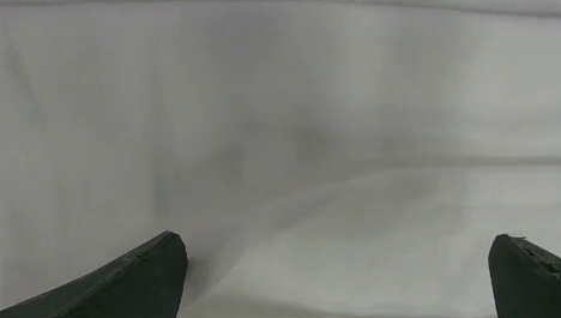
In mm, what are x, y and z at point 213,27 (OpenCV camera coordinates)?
(-20, -40, 165)

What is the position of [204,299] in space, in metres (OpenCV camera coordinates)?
(-0.027, 0.051, 0.190)

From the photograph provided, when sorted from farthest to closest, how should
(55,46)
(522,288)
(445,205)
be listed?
(445,205)
(55,46)
(522,288)

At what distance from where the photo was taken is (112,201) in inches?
7.02

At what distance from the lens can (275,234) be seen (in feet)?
0.608

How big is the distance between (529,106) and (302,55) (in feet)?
0.275

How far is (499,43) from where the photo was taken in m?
0.171

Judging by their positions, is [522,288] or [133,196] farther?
[133,196]

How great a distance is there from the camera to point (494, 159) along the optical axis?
18.3 cm

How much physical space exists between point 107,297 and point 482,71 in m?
0.137

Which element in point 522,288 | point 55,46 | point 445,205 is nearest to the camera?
point 522,288

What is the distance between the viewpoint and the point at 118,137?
17.3 centimetres

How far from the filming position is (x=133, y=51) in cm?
16.6

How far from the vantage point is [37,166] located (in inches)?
6.85

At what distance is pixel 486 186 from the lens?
185mm

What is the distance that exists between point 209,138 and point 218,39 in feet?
0.104

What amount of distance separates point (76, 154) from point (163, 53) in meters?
0.043

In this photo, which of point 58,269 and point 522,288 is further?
point 58,269

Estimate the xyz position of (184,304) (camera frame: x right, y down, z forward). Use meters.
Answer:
(-0.034, 0.052, 0.190)

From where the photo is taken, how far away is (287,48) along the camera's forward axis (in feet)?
0.551

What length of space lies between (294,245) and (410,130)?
0.059 metres

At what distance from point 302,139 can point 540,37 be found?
0.090 meters

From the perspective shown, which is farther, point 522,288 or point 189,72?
point 189,72
